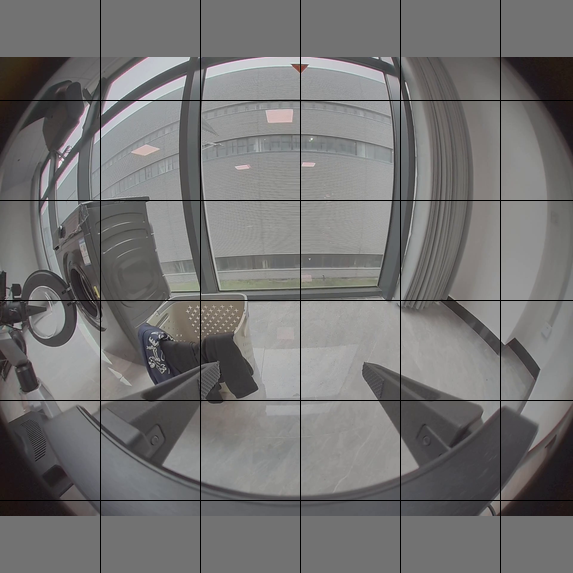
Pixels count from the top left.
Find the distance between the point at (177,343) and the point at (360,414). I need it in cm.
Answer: 70.6 centimeters
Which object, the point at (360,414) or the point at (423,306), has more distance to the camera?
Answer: the point at (423,306)
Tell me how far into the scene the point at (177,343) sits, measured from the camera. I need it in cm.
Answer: 40.5 centimeters
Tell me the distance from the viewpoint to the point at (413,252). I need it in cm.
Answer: 89.4 centimeters
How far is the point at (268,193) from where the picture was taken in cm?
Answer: 96.8 centimeters
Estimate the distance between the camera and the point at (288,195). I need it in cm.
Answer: 97.7 centimeters
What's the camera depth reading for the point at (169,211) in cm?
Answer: 94.9 centimeters
